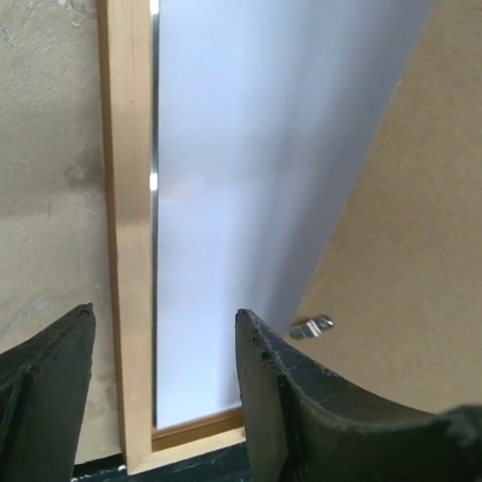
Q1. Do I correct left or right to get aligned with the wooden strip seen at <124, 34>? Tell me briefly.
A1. My answer: left.

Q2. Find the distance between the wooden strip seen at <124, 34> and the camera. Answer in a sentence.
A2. Its depth is about 145 millimetres.

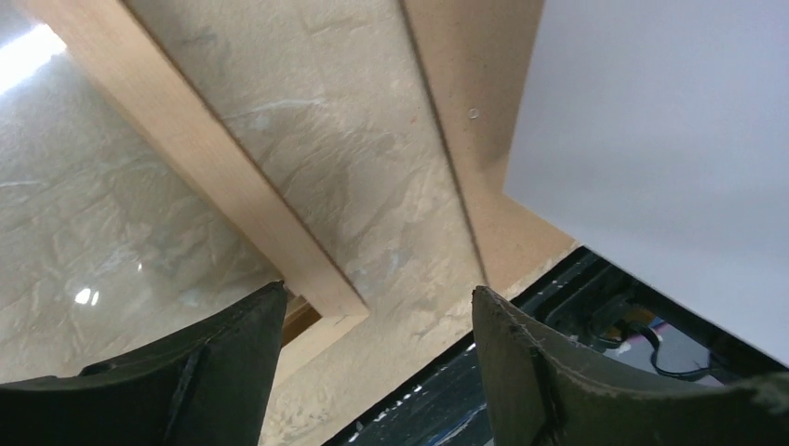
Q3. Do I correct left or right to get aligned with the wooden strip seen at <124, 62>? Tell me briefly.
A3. My answer: left.

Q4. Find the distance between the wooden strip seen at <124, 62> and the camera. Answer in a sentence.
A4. Its depth is about 97 millimetres.

